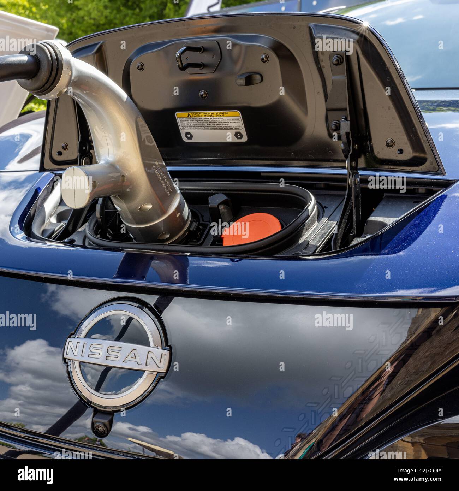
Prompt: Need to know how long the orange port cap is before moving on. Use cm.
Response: 6.9 centimetres

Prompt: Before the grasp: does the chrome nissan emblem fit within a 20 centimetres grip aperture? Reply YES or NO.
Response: YES

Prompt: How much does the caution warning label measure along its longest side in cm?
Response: 8.4 centimetres

